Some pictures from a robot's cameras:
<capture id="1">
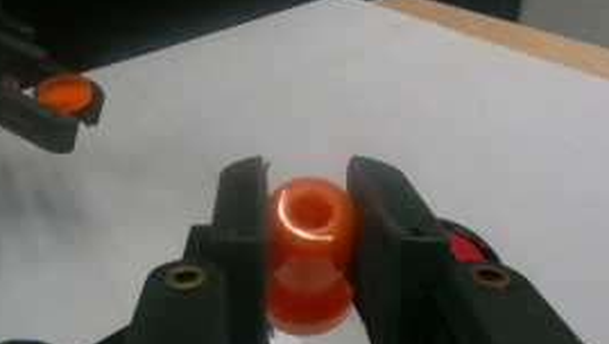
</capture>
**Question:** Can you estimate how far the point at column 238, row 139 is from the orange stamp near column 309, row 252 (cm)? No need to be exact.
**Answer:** 29 cm.

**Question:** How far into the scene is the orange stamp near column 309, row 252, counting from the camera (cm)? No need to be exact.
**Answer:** 8 cm.

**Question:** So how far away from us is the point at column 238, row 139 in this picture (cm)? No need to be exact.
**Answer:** 37 cm.

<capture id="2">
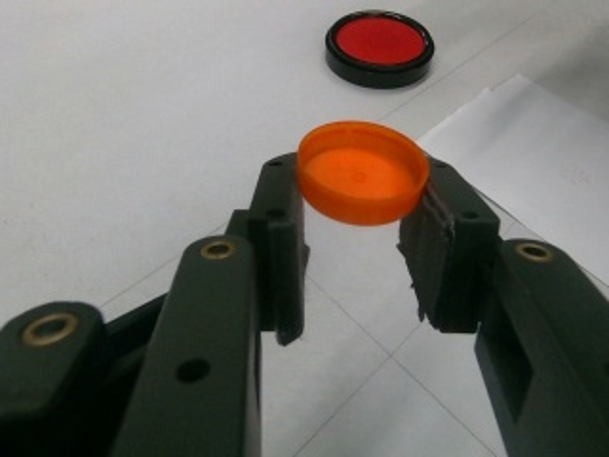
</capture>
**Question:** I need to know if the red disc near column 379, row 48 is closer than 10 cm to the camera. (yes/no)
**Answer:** No.

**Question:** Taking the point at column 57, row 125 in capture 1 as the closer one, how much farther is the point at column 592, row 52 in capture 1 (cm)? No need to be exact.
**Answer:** 25 cm.

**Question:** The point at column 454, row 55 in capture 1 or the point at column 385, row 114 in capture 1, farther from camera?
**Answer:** The point at column 454, row 55 in capture 1.

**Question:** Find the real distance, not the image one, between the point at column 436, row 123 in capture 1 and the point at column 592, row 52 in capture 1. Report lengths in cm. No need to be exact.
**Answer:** 22 cm.

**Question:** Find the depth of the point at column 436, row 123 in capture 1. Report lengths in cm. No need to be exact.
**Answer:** 36 cm.

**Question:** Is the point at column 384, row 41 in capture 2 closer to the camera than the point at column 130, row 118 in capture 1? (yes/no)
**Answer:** Yes.

